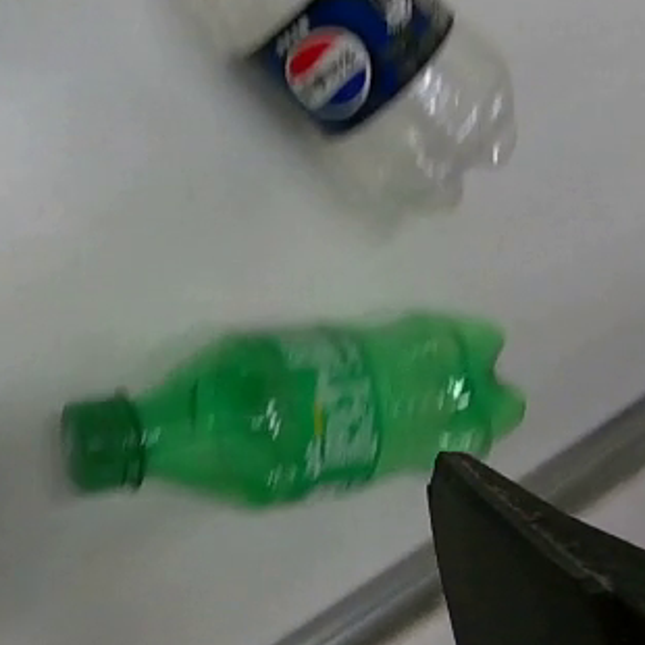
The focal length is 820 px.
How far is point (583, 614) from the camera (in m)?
0.085
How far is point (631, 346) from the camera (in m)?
0.392
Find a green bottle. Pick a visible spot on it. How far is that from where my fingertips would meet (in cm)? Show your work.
Where the fingertips would meet: pixel (202, 468), depth ≈ 14.9 cm
Green bottle: pixel (281, 415), depth ≈ 25.0 cm
Ahead = object depth − fingertip depth = 25.0 − 14.9 = 10.1 cm
Right of the fingertips ≈ 2.1 cm
Down from the fingertips ≈ -0.5 cm
Straight-line distance = √(ahead² + right² + down²) = √(10.1² + 2.1² + (-0.5)²) = 10.3 cm
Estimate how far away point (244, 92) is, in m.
0.284
